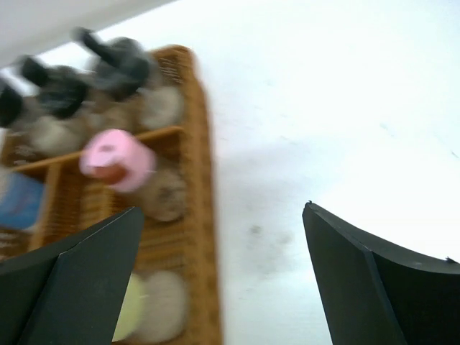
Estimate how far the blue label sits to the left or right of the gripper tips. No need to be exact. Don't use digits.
two hundred nineteen millimetres to the left

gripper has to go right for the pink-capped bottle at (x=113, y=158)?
no

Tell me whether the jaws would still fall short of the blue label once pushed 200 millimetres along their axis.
no

